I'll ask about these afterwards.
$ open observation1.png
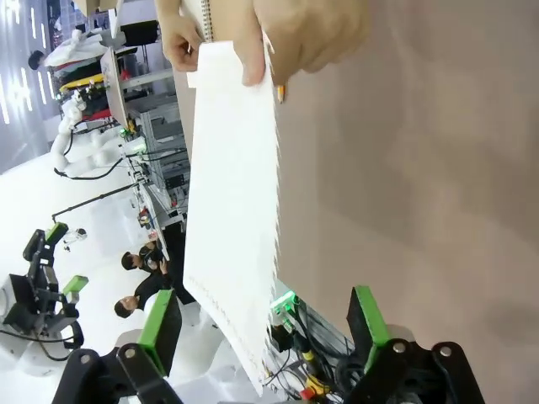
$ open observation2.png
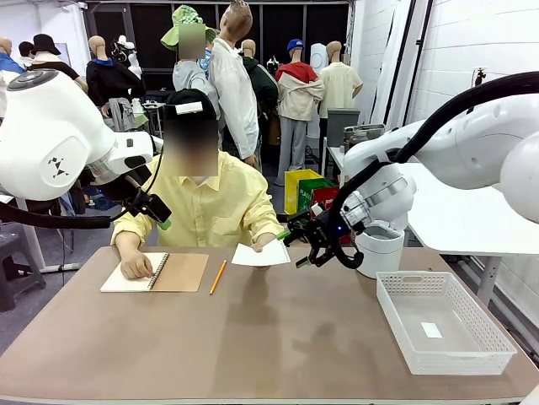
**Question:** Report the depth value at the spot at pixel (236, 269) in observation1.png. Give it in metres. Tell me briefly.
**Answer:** 0.208 meters from the camera.

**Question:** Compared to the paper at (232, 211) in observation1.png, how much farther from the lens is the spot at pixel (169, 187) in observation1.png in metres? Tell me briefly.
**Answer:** Around 1.960 meters, I think.

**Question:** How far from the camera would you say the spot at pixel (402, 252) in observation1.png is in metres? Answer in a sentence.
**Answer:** It's 0.279 meters away.

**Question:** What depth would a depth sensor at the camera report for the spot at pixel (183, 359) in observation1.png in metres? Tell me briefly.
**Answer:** About 0.635 meters from the camera.

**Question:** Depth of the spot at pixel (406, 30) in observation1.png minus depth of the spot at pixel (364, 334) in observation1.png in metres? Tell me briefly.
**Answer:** Just about 0.083 meters.

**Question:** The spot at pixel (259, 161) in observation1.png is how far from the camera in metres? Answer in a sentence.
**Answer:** The spot at pixel (259, 161) in observation1.png sits about 0.183 meters away.

